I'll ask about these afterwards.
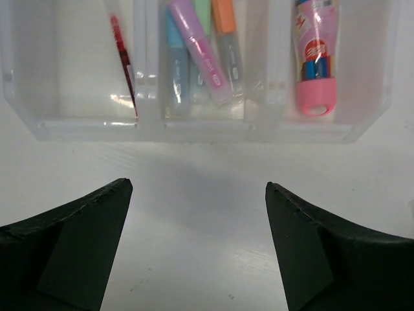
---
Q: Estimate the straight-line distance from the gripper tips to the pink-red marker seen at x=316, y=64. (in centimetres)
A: 21.6 cm away.
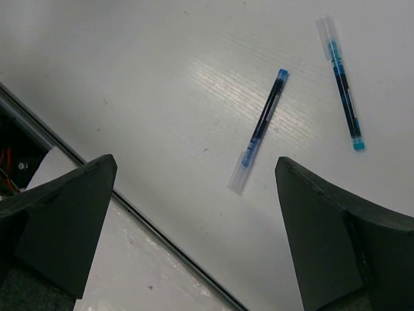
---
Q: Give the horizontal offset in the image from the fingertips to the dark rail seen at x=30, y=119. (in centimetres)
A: 26.8 cm left to line up with the dark rail seen at x=30, y=119.
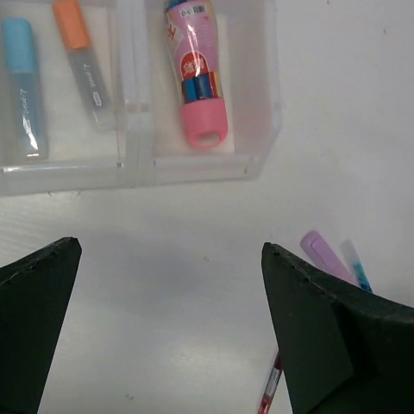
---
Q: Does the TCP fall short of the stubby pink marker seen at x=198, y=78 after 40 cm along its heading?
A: no
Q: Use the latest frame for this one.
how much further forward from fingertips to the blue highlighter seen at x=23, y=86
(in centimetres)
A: Approx. 17.9 cm.
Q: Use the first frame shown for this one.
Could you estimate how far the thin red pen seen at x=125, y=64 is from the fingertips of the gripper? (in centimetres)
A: 20.3 cm, roughly.
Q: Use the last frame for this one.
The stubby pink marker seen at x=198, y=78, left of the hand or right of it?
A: Right, that's it.
